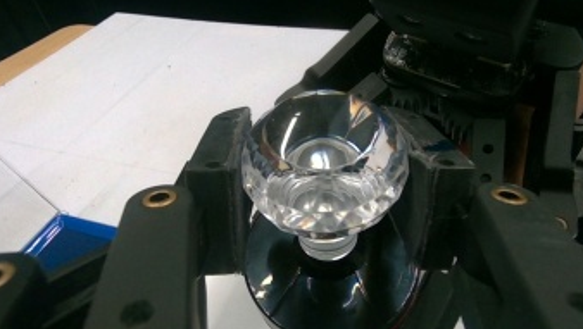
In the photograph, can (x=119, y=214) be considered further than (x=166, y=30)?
No

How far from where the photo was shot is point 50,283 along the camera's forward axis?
0.066m

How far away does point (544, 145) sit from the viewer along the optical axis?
0.379ft

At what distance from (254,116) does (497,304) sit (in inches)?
11.45

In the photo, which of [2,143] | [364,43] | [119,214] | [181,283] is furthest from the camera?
[2,143]

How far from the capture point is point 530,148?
12.7 cm

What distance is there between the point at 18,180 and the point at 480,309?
1.106ft

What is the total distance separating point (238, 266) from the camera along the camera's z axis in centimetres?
8.6

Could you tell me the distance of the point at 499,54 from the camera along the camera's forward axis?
0.381 feet

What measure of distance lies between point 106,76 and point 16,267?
0.404 metres

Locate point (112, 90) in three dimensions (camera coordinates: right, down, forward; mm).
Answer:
(-185, -77, 389)

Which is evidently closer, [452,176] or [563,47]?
[452,176]

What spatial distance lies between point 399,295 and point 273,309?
32 mm

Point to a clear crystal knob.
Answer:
[325,164]

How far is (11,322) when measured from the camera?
2.01 inches

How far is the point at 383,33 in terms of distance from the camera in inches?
6.28

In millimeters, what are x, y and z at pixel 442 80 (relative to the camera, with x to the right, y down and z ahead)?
(53, -30, 132)

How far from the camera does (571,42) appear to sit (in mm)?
128
